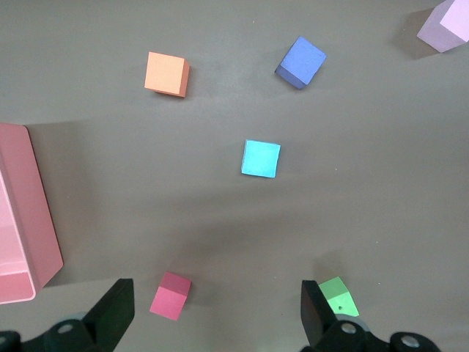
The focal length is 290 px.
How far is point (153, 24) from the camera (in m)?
0.519
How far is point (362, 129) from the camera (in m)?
0.562
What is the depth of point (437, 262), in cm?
61.8
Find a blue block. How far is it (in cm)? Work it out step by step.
Pixel: (303, 59)
Edges: (287, 53), (315, 73)
Apparent span = √((315 - 287)² + (73 - 53)²) = 34 px
Actual span ≈ 5.7 cm
Distance = focal length × actual span / apparent span = 290 × 5.7 / 34 = 48.6 cm
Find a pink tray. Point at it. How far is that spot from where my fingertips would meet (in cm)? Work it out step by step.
Where the fingertips would meet: pixel (218, 286), depth ≈ 16.4 cm
Pink tray: pixel (30, 251), depth ≈ 50.0 cm
Ahead = object depth - fingertip depth = 50.0 - 16.4 = 33.6 cm
Right of the fingertips ≈ -35.6 cm
Down from the fingertips ≈ 6.6 cm
Distance = √(ahead² + right² + down²) = √(33.6² + (-35.6)² + 6.6²) = 49.4 cm
